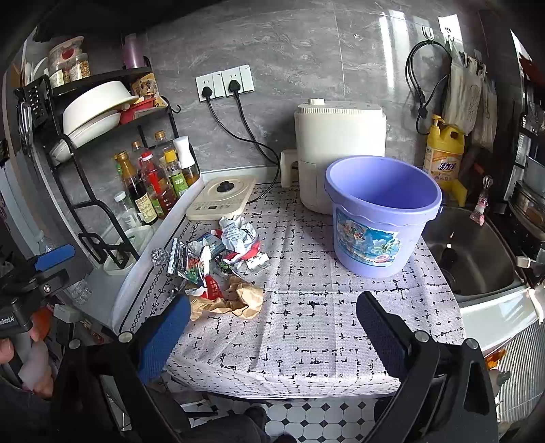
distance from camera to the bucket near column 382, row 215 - 227 millimeters
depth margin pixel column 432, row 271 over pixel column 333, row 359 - 74 millimeters
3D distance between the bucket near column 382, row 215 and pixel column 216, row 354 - 304 millimeters
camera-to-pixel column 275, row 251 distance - 428 millimeters
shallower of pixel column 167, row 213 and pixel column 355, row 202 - pixel column 355, row 202
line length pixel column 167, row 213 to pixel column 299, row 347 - 530 millimeters
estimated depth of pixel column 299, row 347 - 272 millimeters
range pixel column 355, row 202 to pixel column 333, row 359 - 216 millimeters
